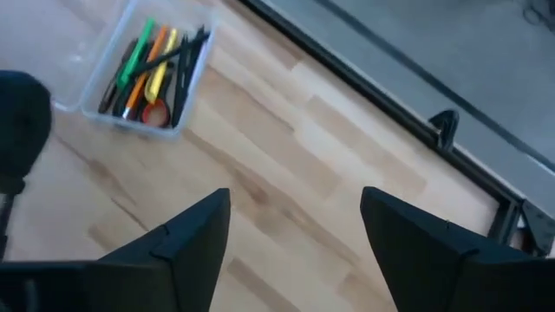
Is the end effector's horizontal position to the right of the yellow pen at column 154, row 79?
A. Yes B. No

A. Yes

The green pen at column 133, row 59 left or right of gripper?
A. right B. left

B. left

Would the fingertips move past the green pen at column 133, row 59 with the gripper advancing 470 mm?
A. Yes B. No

A. Yes

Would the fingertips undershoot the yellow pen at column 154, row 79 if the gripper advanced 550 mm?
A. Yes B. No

B. No

